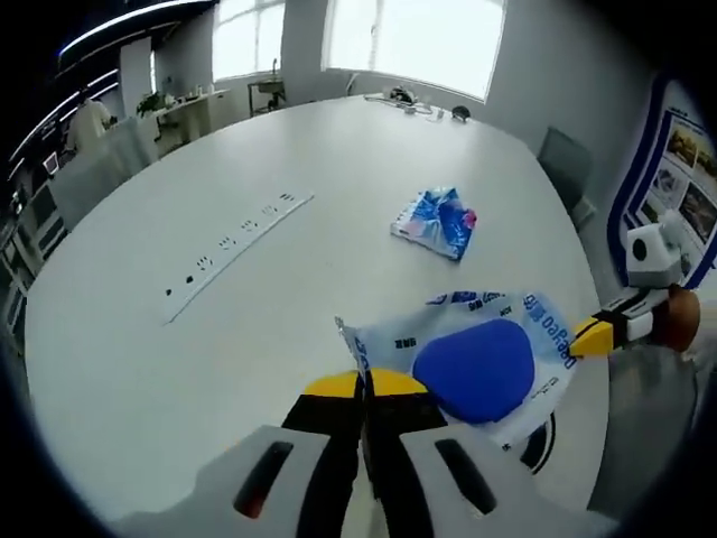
<question>What's the as-the-crow-flies distance from pixel <480, 86> to pixel <401, 66>? Measure in cm. No need to be exact.</question>
<answer>The distance is about 78 centimetres.</answer>
<question>Depth of pixel <240, 94> from the viewer? Measure in cm. No need to be exact.</question>
<answer>Roughly 252 centimetres.</answer>
<question>dist pixel <539, 331> to the wipes pack @ <476, 364>? Measure in cm. No need to be exact.</question>
<answer>I get 10 centimetres.</answer>
<question>Camera-to-small blue packet range? Measure in cm. No need to be exact.</question>
<answer>Maybe 28 centimetres.</answer>
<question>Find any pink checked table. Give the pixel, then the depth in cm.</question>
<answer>I don't see the pink checked table anywhere in the frame.</answer>
